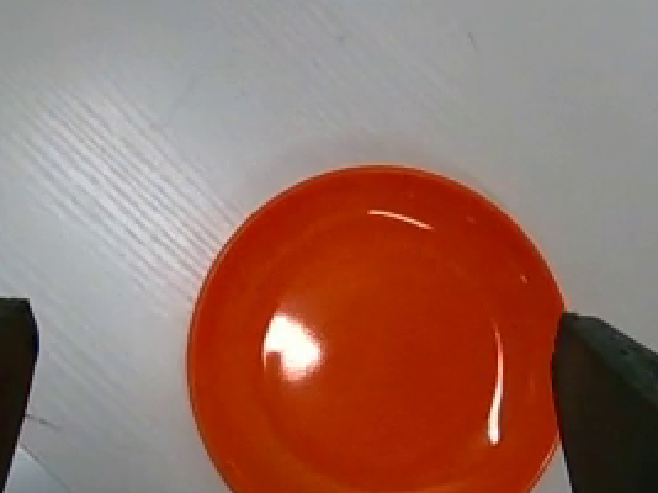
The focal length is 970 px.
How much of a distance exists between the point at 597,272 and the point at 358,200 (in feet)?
0.351

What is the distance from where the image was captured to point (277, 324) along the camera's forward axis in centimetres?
37.8

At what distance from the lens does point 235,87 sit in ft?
1.286

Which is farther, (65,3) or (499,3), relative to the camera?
(499,3)

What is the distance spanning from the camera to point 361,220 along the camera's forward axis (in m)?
0.384

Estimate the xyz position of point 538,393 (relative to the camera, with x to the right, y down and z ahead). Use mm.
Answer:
(83, 58, 387)

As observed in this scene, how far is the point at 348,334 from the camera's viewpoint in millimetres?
382

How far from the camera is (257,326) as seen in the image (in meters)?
0.376

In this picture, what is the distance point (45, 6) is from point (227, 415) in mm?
178

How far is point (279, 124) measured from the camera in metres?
0.393

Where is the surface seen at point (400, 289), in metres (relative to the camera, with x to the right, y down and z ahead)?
(0.028, 0.017, 0.387)

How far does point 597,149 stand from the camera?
411mm

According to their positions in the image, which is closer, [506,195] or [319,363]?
[319,363]

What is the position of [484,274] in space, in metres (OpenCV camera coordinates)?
(0.062, 0.011, 0.390)

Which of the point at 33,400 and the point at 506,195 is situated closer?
the point at 33,400

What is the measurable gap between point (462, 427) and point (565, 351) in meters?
0.248

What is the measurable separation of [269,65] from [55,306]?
0.422 ft

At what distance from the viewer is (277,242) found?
375 millimetres

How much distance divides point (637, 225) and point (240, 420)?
0.606ft

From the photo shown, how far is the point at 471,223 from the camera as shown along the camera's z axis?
386mm

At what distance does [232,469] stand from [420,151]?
14.7 centimetres
